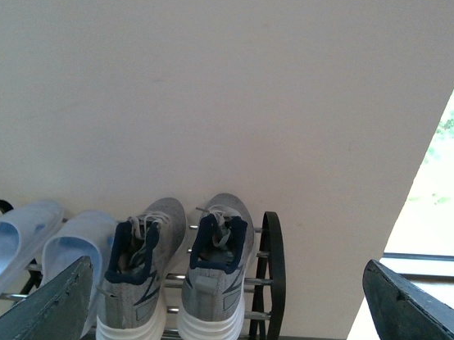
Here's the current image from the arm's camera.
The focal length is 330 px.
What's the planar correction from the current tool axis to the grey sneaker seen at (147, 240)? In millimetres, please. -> 74 mm left, 175 mm down
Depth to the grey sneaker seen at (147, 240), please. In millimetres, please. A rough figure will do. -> 394 mm
